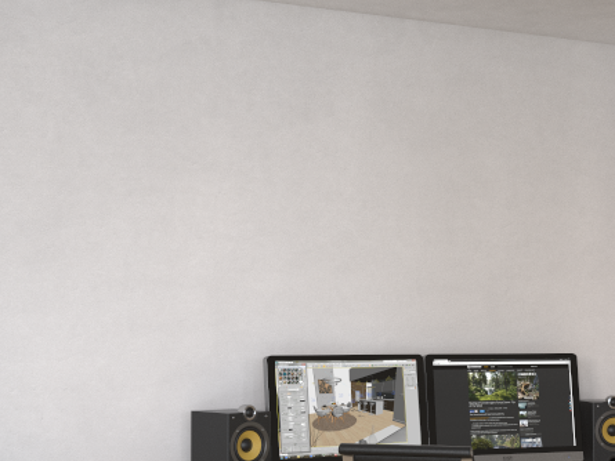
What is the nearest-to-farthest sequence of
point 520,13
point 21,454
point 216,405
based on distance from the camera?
point 21,454 < point 216,405 < point 520,13

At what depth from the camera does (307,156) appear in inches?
196

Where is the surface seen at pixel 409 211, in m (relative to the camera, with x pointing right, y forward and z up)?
(0.43, 5.15, 0.08)

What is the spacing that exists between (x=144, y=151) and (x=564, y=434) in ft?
6.94

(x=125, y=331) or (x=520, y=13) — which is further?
(x=520, y=13)

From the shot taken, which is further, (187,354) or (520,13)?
(520,13)

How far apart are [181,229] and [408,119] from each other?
1.11 m

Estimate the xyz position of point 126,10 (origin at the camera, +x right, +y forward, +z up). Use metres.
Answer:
(-0.69, 4.73, 0.84)

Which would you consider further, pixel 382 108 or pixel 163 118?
pixel 382 108

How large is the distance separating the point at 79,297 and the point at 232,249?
634 mm

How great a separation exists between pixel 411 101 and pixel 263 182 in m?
0.77

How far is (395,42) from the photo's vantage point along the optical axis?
17.0ft

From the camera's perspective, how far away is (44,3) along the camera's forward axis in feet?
15.1

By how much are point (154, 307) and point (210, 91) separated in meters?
0.87

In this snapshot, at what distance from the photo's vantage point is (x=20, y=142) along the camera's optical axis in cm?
453

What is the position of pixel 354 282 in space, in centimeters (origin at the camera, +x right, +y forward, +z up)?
(19, 501, -21)

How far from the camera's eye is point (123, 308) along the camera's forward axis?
462cm

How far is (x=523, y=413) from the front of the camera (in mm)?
5097

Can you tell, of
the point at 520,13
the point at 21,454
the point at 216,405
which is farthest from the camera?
the point at 520,13

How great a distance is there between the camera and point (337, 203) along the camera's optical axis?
5.01 meters

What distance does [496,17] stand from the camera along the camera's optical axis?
5179 mm

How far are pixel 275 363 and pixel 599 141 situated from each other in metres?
1.93

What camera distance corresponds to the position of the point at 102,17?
4.69m
